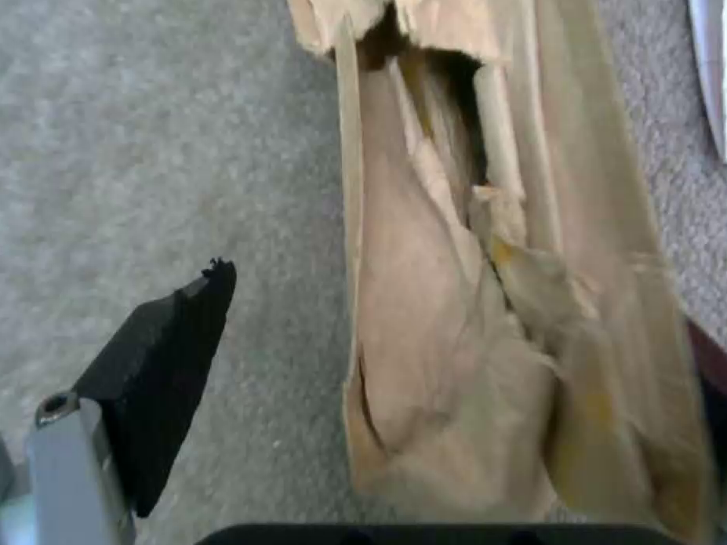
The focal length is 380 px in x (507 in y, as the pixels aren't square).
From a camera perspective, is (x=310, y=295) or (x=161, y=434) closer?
(x=161, y=434)

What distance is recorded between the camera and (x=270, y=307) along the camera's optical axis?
0.134 m

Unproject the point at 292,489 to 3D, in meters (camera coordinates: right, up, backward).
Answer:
(-0.024, -0.055, -0.127)

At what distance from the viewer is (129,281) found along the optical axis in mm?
135

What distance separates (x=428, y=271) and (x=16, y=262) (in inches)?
5.90

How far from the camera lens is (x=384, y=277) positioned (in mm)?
143

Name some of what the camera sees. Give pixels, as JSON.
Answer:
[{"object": "crumpled brown paper", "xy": [470, 307]}]

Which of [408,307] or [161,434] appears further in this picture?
[408,307]

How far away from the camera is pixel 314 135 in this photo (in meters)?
0.141

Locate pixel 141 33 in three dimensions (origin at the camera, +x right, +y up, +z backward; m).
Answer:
(-0.086, 0.070, -0.147)

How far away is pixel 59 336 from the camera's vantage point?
0.133 meters

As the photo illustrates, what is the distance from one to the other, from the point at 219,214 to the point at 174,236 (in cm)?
1.7

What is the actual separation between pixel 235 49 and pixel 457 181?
9.3cm

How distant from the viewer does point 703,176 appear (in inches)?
5.34

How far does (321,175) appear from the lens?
140mm

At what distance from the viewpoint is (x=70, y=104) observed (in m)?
0.143
